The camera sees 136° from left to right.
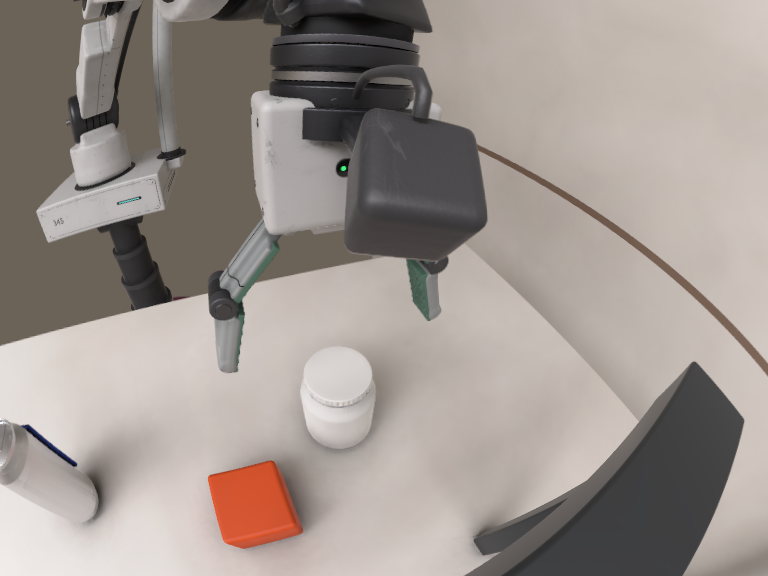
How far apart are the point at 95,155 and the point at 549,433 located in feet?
3.372

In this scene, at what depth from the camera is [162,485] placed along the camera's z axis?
0.713ft

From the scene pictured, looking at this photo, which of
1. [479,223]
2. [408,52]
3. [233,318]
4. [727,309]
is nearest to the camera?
[479,223]

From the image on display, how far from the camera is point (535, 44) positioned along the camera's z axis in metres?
0.546

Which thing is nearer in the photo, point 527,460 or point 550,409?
point 527,460

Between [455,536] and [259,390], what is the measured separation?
0.817ft

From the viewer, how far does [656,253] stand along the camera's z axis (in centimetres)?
45.3

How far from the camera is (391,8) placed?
3.31 inches

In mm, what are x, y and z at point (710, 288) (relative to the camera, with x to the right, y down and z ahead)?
(570, 1, 357)

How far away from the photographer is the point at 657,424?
0.219ft

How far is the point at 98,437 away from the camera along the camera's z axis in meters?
0.230

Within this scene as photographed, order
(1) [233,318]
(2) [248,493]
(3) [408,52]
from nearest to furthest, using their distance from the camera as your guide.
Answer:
(3) [408,52] < (1) [233,318] < (2) [248,493]

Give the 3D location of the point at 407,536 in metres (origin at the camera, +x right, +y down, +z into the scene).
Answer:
(0.020, 0.217, 0.223)

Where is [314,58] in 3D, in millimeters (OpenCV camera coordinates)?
(-24, -79, 90)

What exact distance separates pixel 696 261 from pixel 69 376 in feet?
3.238

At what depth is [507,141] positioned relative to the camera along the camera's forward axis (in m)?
0.730

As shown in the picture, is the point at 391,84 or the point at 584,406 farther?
the point at 584,406

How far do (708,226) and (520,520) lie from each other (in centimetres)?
55.9

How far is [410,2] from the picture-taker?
0.092 meters

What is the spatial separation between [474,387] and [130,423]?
39.9cm

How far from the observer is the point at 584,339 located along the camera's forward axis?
2.128 ft

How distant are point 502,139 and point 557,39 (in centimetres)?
30.9

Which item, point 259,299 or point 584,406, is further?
point 259,299
